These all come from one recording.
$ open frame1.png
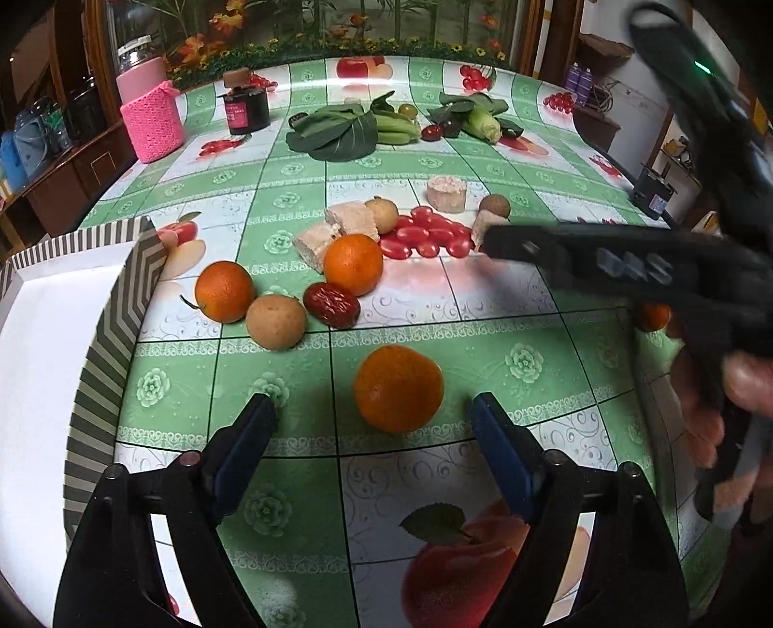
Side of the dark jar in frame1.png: left.
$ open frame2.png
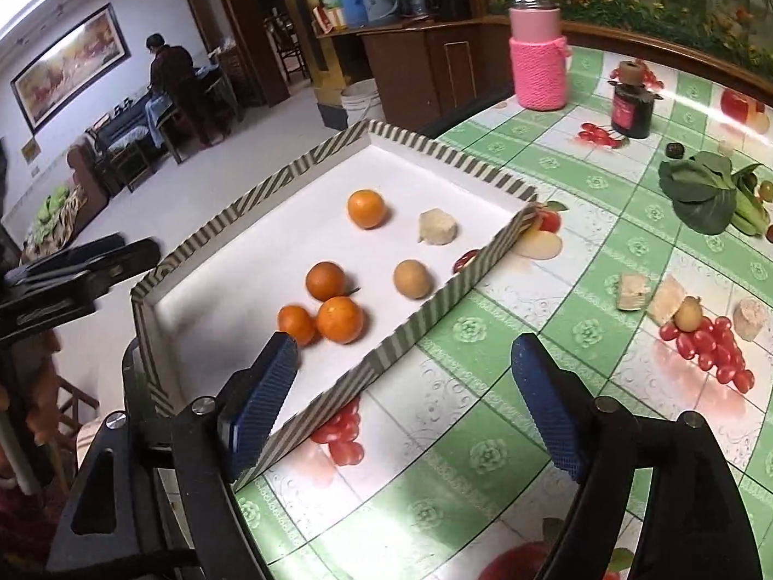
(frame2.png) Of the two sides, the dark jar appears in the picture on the right.
